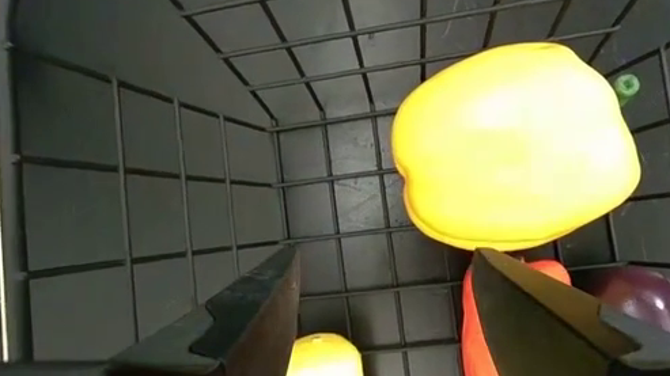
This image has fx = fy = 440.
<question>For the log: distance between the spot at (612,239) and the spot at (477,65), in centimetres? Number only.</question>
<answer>11.5</answer>
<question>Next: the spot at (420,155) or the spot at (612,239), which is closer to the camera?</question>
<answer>spot at (420,155)</answer>
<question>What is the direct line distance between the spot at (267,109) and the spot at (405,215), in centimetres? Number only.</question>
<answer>8.5</answer>
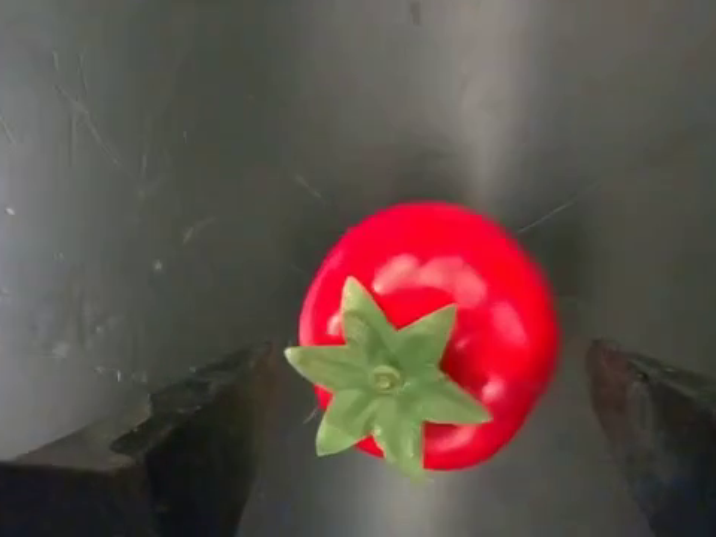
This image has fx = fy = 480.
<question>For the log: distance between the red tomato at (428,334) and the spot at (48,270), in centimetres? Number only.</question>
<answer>15.4</answer>
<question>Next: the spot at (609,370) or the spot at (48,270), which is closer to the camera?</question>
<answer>spot at (609,370)</answer>
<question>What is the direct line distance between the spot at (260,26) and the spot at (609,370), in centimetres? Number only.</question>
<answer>14.4</answer>
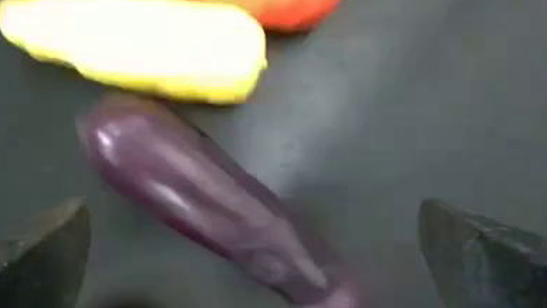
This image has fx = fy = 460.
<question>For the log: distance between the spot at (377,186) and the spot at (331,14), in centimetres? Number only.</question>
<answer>8.7</answer>
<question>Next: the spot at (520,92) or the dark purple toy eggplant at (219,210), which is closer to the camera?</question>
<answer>dark purple toy eggplant at (219,210)</answer>
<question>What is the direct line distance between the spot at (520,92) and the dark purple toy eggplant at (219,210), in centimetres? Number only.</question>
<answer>16.5</answer>
